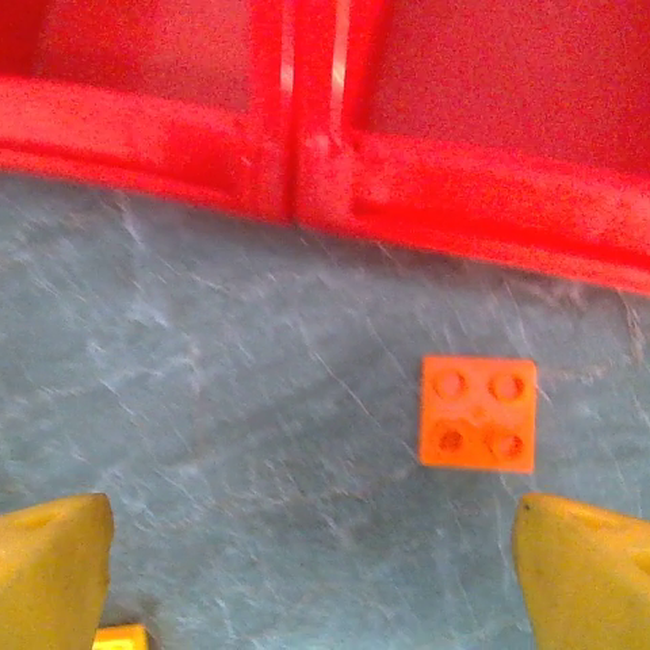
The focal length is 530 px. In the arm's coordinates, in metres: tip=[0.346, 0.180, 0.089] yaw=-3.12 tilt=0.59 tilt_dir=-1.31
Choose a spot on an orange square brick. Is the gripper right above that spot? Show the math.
Orange square brick: pixel (478, 402)
Where the gripper would land: (349, 460)
Offset right in the image ≈ 0.038 m
Offset up in the image ≈ 0.018 m
Image right, in the arm's axes = (cos(yaw), sin(yaw)) = (cos(-3.12), sin(-3.12)) = (-1.000, -0.022)
Image up, in the arm's axes = (-sin(yaw), cos(yaw)) = (0.022, -1.000)
Move = offset right × image right + offset up × image up = 0.038 × (-1.000, -0.022) + 0.018 × (0.022, -1.000) = (-0.038, -0.019) m
Goal = tip + move = (0.346, 0.180) + (-0.038, -0.019) = (0.308, 0.161) m
Distance to move = √((-0.038)² + (-0.019)²) = 0.042 m
Lined up (within 0.02 m)? 0.042 ≥ 0.02, so no
